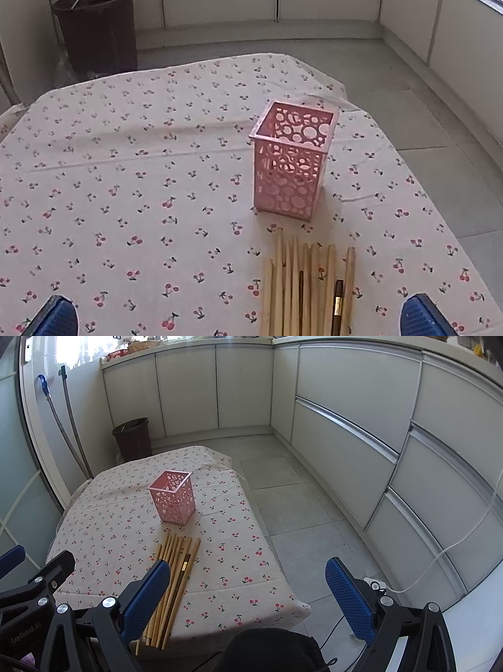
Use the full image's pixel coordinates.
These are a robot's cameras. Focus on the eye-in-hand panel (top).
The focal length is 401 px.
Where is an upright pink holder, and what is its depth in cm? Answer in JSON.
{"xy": [293, 168], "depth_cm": 39.4}
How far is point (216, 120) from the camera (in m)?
0.569
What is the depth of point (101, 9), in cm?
97.6
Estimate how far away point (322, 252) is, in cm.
40.7
